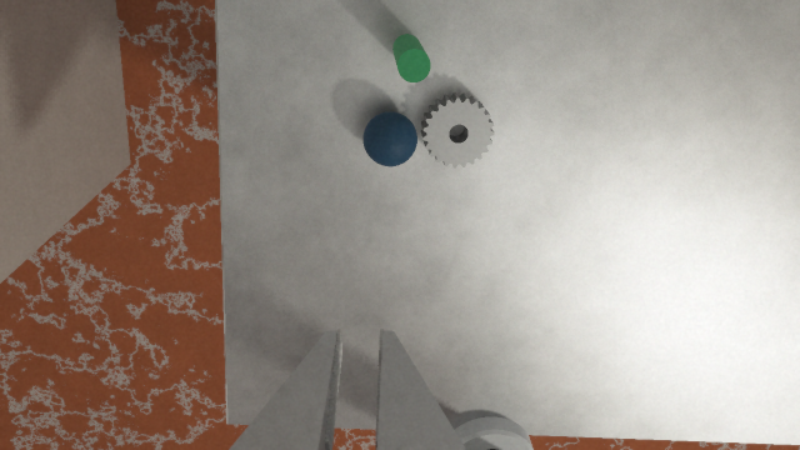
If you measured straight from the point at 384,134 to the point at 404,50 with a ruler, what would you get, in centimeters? 7
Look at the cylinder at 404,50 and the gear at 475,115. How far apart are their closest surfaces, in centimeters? 3
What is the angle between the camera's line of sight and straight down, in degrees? 25
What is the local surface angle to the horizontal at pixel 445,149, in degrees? 0
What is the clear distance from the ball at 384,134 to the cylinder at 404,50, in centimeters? 3
